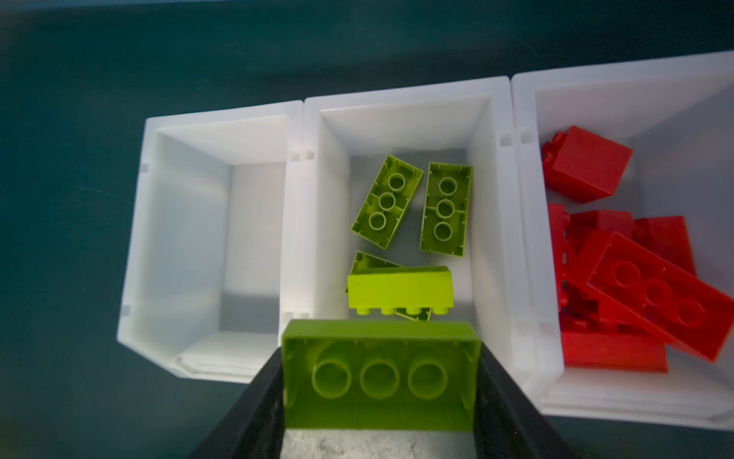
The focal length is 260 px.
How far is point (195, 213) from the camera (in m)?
0.209
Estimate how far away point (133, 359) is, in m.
0.246
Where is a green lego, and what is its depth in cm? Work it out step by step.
Location: (449, 177)
Edge pixels: (424, 207), (467, 211)
Size in pixels = √((467 − 424)² + (211 − 207)²) = 43 px
Real size ≈ 3.1 cm
Distance = focal length × real size ÷ size in pixels = 260 × 3.1 ÷ 43 = 18.7 cm
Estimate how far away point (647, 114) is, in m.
0.160
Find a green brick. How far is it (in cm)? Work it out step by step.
Location: (368, 373)
Edge pixels: (283, 373), (476, 377)
Size in pixels = √((476 − 283)² + (377 − 373)²) = 193 px
Real size ≈ 5.9 cm
Distance = focal length × real size ÷ size in pixels = 260 × 5.9 ÷ 193 = 7.9 cm
